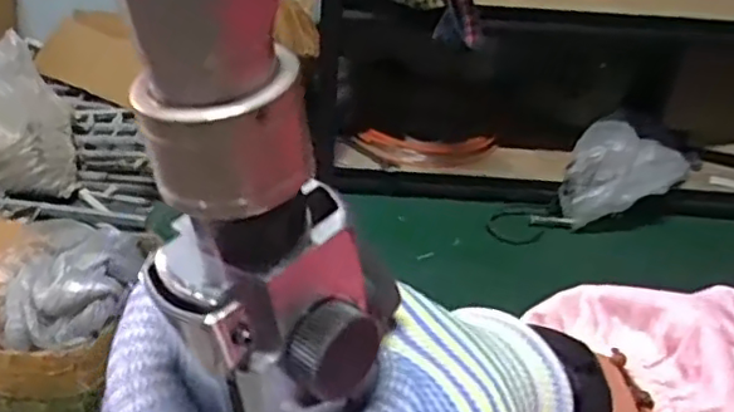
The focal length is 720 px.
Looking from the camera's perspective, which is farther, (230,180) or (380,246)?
(380,246)

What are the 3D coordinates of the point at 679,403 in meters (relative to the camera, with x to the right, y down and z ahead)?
(0.116, 0.074, 0.277)

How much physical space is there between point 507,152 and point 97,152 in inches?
31.20

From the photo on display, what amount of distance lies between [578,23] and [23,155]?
96.1cm

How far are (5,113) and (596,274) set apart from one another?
115.6 cm

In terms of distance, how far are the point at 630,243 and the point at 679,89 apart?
0.983 feet

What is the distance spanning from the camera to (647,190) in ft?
4.259

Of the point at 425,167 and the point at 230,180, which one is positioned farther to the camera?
the point at 425,167

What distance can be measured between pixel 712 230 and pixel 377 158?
650mm

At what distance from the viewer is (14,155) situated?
121.1 cm

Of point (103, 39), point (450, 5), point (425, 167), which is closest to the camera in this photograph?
point (450, 5)

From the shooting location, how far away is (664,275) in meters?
1.406

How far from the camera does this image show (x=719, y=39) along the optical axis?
47.36 inches

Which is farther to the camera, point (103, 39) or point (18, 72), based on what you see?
point (103, 39)

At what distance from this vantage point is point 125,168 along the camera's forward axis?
132.4 centimetres

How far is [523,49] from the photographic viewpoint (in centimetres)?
126.7

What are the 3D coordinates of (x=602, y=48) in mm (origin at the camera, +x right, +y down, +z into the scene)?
(403, -271, 1256)

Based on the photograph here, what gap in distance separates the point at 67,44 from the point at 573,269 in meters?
1.153

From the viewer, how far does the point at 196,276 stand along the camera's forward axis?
124 millimetres

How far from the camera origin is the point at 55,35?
1479 millimetres

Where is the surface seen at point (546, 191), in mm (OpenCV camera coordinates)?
(338, -28, 1382)

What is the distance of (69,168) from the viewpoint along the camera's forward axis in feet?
4.107

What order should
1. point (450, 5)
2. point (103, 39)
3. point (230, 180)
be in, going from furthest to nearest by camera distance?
point (103, 39), point (450, 5), point (230, 180)
